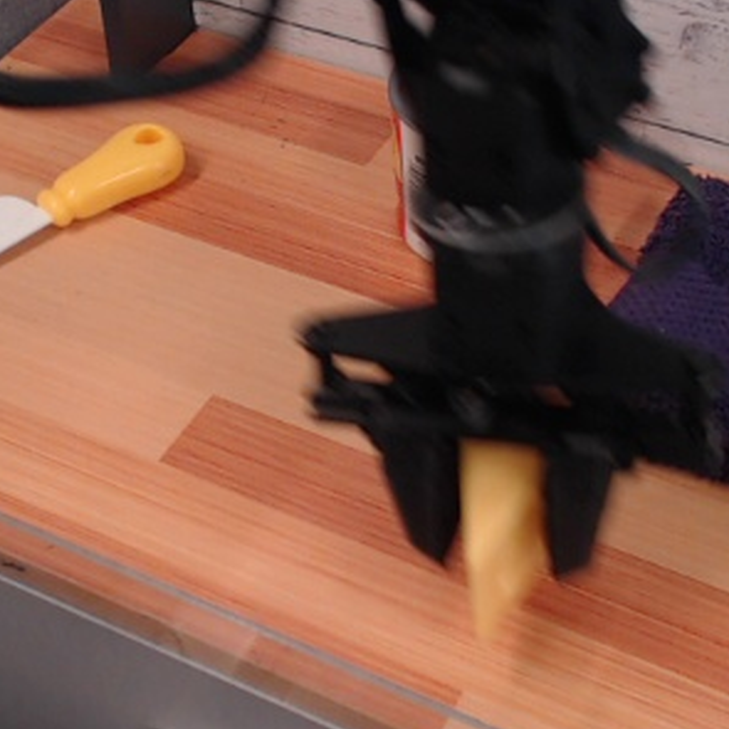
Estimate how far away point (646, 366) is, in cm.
35.2
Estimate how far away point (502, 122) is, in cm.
30.9
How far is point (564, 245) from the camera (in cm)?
34.2
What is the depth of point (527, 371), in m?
0.349
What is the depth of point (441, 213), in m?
0.328
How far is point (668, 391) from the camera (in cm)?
34.6
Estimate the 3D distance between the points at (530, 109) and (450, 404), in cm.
9.4
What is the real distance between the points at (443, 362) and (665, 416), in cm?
5.7
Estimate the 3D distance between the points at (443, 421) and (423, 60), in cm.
10.0
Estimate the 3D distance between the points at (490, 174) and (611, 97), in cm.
3.1
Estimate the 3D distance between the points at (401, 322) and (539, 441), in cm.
4.5
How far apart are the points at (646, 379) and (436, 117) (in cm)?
8.0
